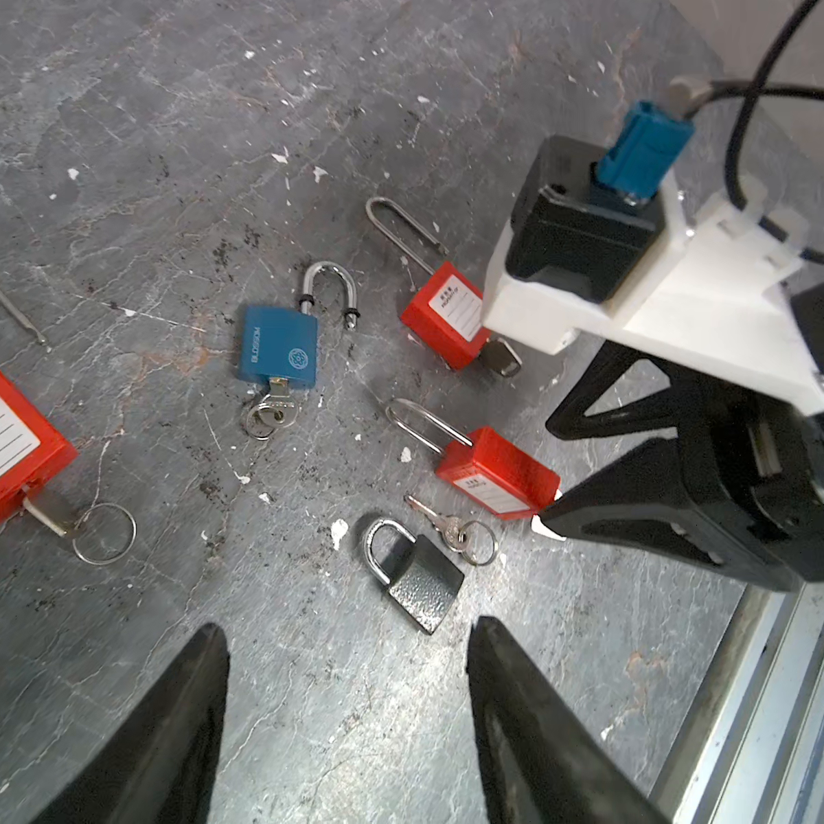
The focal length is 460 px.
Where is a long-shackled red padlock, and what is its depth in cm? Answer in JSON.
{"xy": [440, 316], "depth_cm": 25.2}
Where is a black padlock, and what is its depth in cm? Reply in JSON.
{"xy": [426, 581], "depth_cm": 21.4}
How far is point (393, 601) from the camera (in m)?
0.219
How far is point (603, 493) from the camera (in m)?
0.167
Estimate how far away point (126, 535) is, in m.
0.195
